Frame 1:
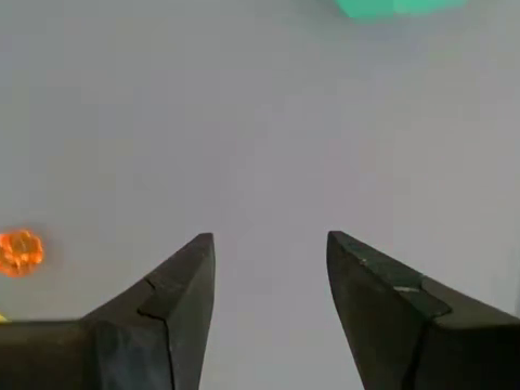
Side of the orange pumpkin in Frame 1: left.
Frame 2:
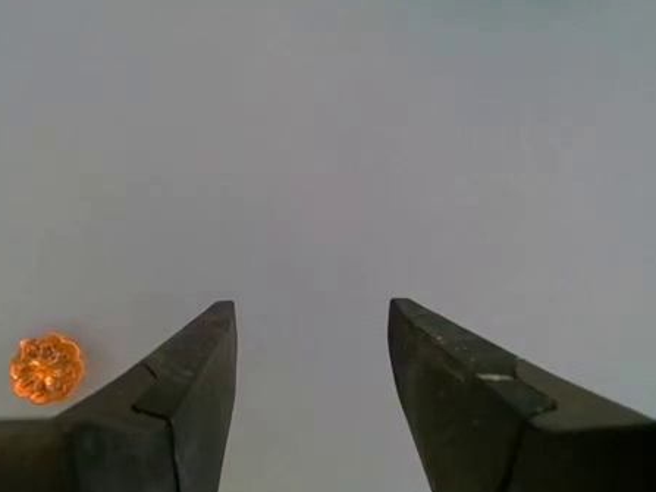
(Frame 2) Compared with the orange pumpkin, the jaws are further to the right in the image.
